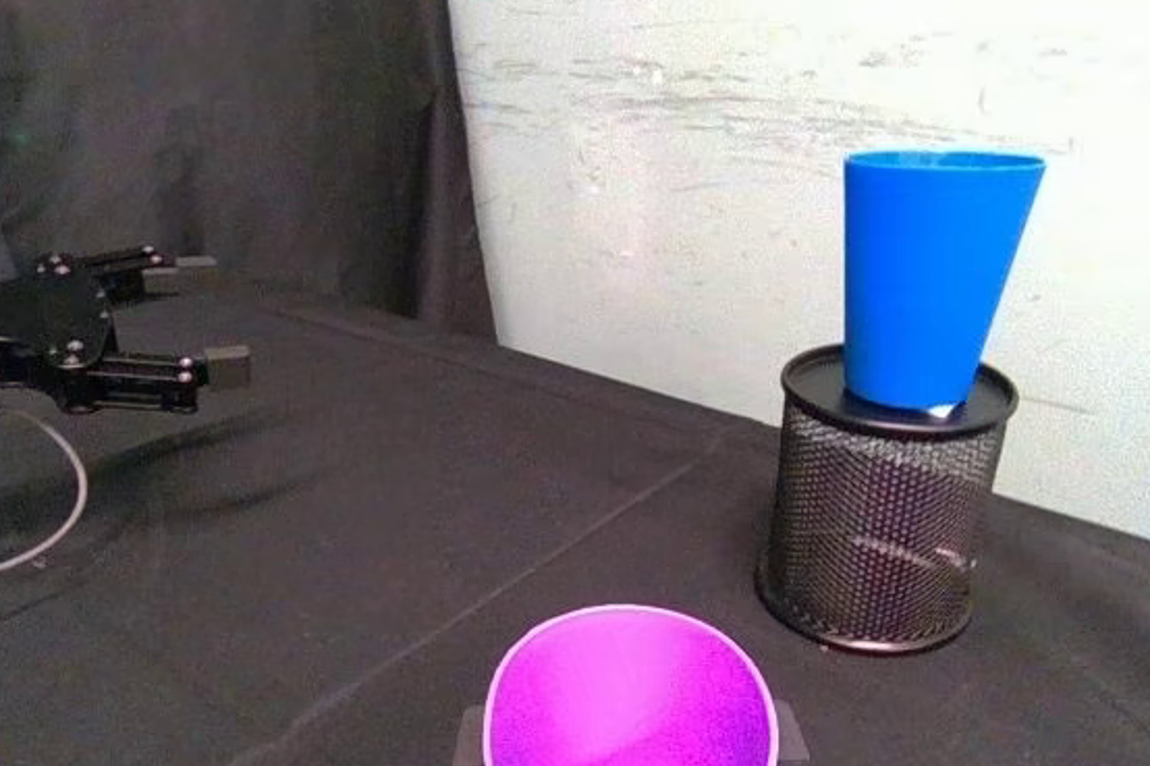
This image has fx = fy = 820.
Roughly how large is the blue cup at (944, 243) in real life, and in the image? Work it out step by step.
True span ~ 9.2 cm
Edge pixels: (944, 152), (944, 405)
Span in the image = 405 - 152 = 253 px
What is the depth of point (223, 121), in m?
0.771
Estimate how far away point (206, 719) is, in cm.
29.4
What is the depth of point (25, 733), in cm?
28.9
